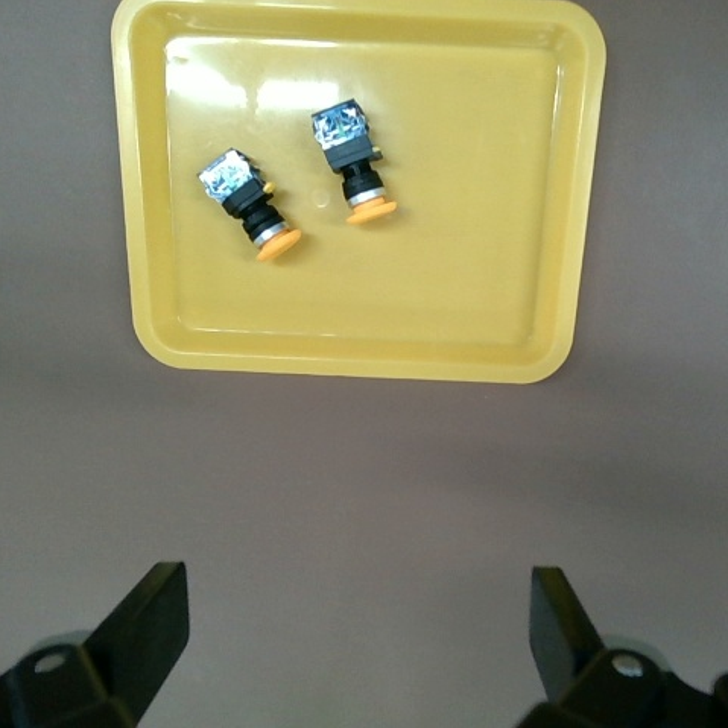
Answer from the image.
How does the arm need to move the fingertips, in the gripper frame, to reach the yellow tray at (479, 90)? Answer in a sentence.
From the current fingertip position, the yellow tray at (479, 90) is reached by moving 69mm right, 227mm up and 288mm forward.
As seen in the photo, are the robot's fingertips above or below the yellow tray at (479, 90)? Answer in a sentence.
In the photo, the robot's fingertips are below the yellow tray at (479, 90).
